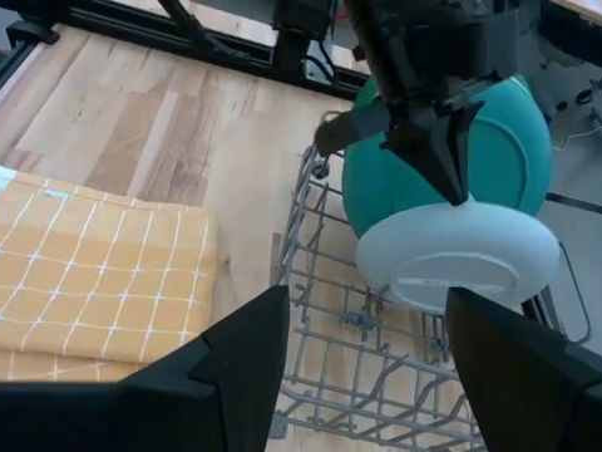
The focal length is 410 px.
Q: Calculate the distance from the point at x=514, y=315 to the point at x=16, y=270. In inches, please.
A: roughly 18 inches
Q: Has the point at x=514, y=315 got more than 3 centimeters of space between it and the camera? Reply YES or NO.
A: YES
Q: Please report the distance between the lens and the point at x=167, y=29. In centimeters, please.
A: It's about 69 centimeters away.
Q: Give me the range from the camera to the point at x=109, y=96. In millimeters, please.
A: Roughly 588 millimeters from the viewpoint.
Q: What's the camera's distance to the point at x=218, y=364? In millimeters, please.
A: Maybe 64 millimeters.
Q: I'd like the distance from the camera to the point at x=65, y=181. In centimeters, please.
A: About 49 centimeters.
